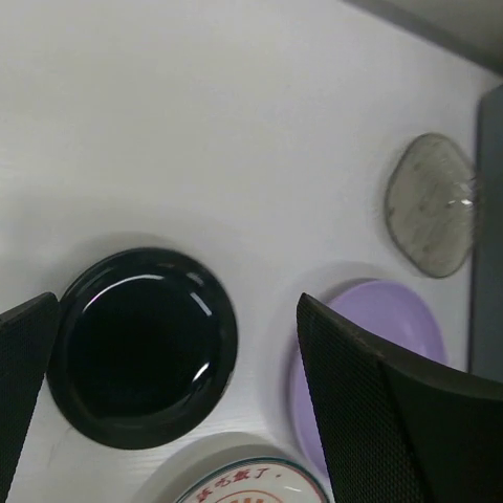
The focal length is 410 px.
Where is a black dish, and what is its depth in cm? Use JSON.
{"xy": [144, 355], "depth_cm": 31.1}
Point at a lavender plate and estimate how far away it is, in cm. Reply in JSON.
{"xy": [386, 308], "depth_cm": 41.9}
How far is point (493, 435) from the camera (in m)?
0.052
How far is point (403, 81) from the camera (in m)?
0.434
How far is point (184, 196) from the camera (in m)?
0.333
